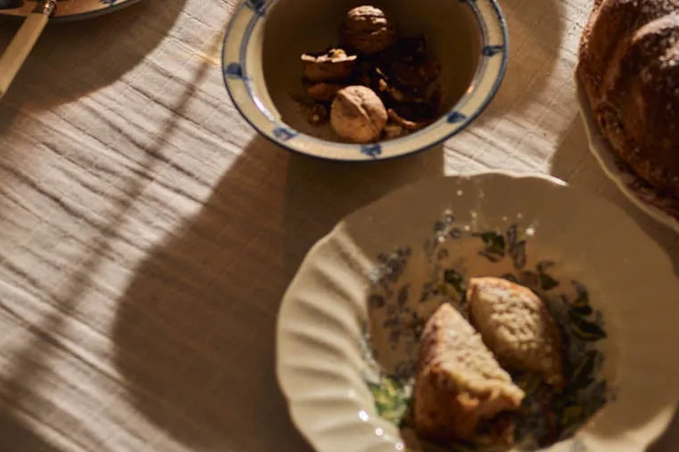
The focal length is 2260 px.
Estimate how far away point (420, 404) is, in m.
1.232
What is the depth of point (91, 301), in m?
1.316
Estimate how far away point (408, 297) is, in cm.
128.1
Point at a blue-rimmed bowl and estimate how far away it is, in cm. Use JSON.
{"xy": [315, 28], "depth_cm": 139.3}
